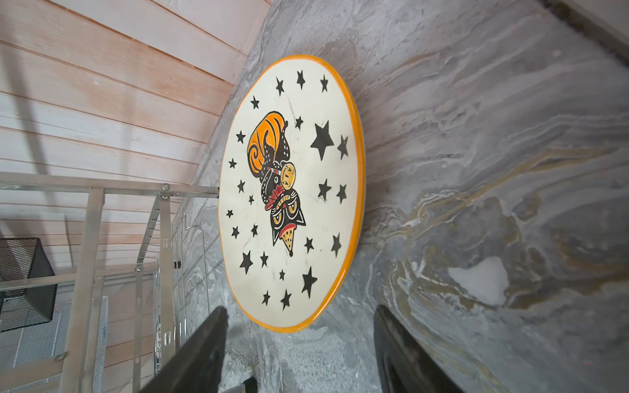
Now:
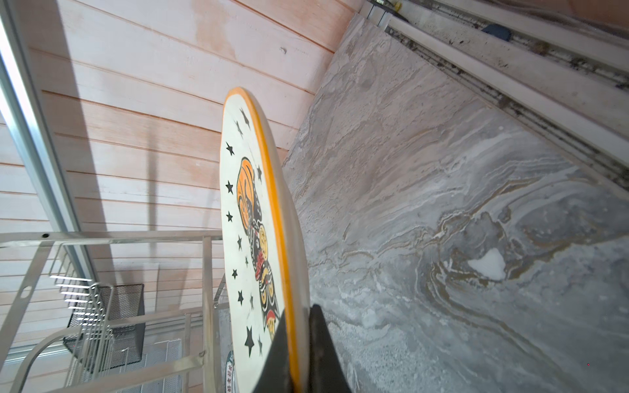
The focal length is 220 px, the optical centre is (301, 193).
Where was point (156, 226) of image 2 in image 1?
[47, 166]
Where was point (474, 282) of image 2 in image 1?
[452, 300]
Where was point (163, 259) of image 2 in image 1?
[69, 209]
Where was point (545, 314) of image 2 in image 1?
[561, 374]
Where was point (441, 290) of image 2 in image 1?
[402, 300]
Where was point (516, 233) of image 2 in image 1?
[540, 240]
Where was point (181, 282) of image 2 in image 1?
[103, 236]
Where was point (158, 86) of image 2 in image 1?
out of view
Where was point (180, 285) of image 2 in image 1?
[100, 239]
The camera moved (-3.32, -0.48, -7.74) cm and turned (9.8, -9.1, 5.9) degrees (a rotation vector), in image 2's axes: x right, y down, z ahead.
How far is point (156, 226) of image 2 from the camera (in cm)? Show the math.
In image 1: (47, 166)
Lens distortion: small
Without the rotation = (47, 166) rotated by (-9.8, 9.1, -5.9) degrees = (116, 226)
Parallax in x = 116 - 156 = -40 px
Pixels from centre = 116 - 301 = -185 px
Depth = (focal length * move right - pixels from centre * move ahead) / parallax = (220 * (-3.32) - (-185) * (-7.74)) / (-40) = (-730.4 - 1431.9) / (-40) = -2162.3 / (-40) = 54.1 cm
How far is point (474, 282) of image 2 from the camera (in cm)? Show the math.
In image 1: (452, 300)
Lens distortion: small, but non-square pixels can throw off triangulation
Estimated depth ~ 16.2 cm
